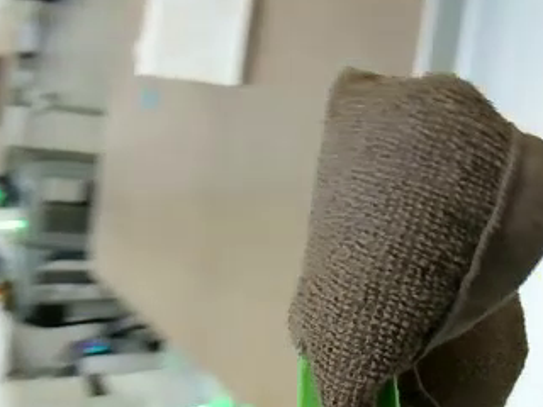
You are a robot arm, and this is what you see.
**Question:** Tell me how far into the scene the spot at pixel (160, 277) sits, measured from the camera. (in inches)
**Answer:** about 32.4 in

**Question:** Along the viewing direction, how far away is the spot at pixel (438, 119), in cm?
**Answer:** about 11.5 cm

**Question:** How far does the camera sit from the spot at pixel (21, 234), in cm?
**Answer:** about 220.9 cm

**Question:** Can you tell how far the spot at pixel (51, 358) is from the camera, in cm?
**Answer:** about 246.2 cm

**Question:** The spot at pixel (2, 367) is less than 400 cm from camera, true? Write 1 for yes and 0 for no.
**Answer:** 1

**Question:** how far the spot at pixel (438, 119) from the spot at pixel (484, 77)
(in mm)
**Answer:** about 314 mm

